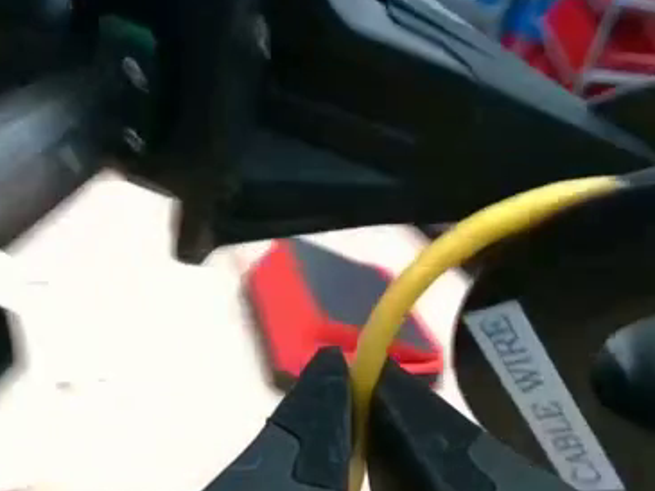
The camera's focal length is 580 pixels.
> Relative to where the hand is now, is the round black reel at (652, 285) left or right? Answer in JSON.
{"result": "right"}
